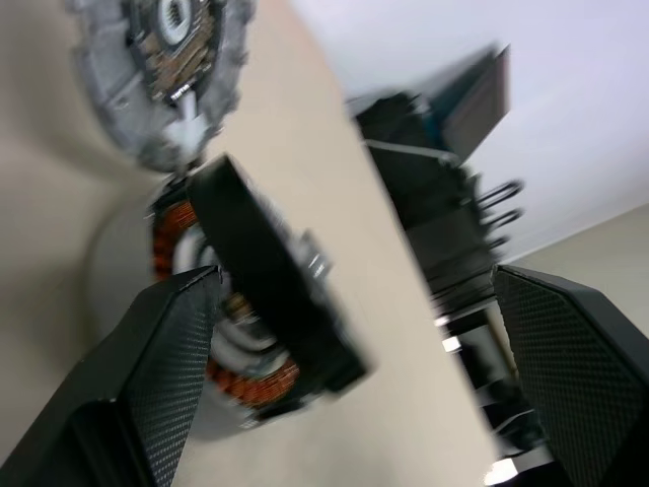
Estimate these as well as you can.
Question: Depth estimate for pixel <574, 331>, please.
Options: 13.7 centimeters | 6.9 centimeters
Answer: 6.9 centimeters

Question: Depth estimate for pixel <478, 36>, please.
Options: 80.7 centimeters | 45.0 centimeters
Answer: 80.7 centimeters

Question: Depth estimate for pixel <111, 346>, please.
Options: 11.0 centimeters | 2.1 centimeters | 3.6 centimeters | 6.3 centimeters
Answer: 6.3 centimeters

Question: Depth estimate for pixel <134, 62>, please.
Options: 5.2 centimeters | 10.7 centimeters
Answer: 10.7 centimeters

